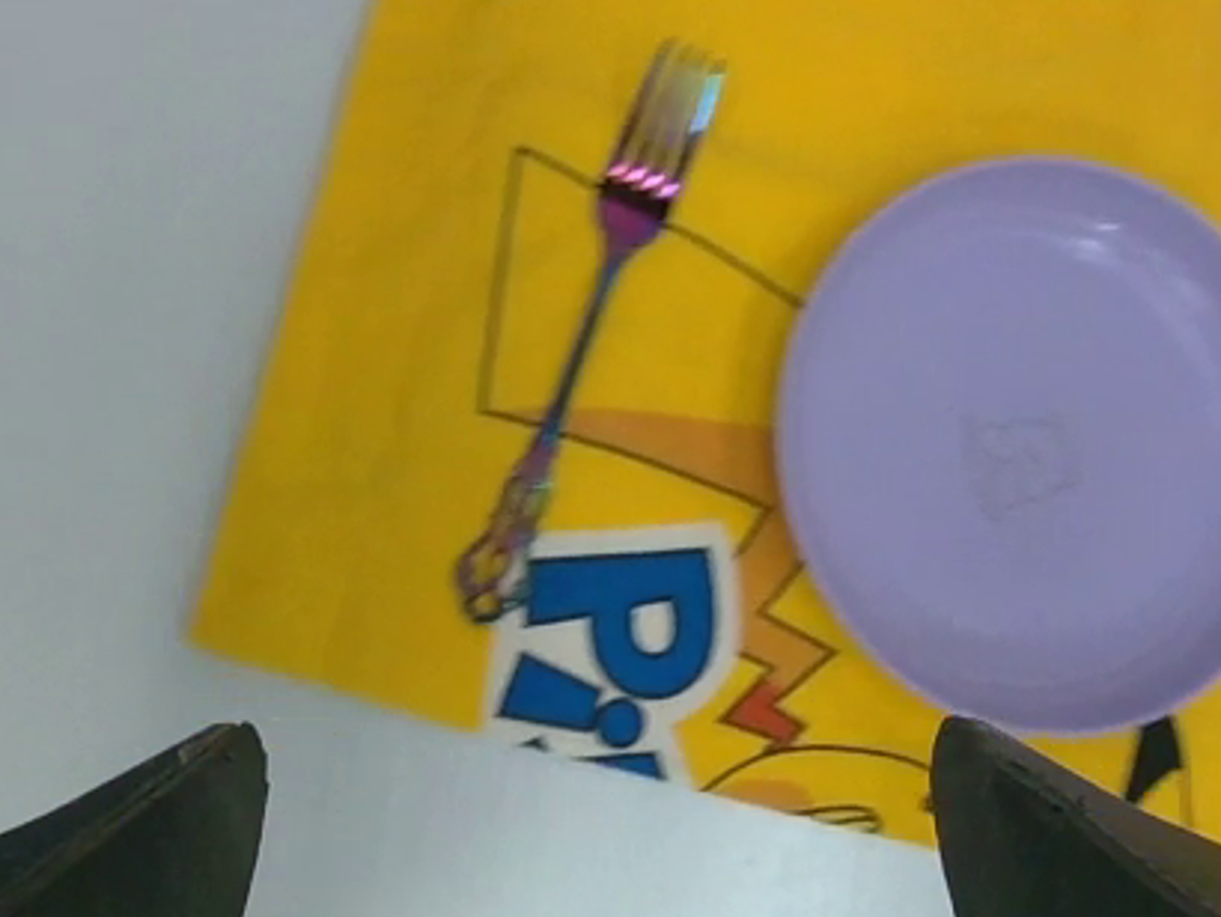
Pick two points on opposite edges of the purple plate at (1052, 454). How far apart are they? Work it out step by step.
Physical span: about 19.9 cm
Opposite edges: (1046, 159), (1046, 730)
Span in pixels = 730 - 159 = 571 px
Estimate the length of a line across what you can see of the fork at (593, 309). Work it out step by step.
Physical span: about 21.0 cm
Opposite edges: (474, 620), (695, 48)
Span in pixels = sqrt((695 - 474)^2 + (620 - 48)^2) = 613 px
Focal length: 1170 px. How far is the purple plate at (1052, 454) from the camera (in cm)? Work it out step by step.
Distance from the camera = focal length * physical span / span in pixels = 1170 * 19.9 / 571 = 40.8 cm
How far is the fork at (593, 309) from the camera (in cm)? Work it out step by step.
Distance from the camera = focal length * physical span / span in pixels = 1170 * 21.0 / 613 = 40.1 cm
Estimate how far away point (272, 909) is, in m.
0.376
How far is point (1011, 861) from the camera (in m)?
0.121
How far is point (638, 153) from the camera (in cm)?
39.7
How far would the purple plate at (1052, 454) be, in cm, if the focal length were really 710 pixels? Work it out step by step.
Distance from the camera = focal length * physical span / span in pixels = 710 * 19.9 / 571 = 24.7 cm
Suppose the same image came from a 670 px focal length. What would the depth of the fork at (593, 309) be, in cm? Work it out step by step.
Distance from the camera = focal length * physical span / span in pixels = 670 * 21.0 / 613 = 23.0 cm
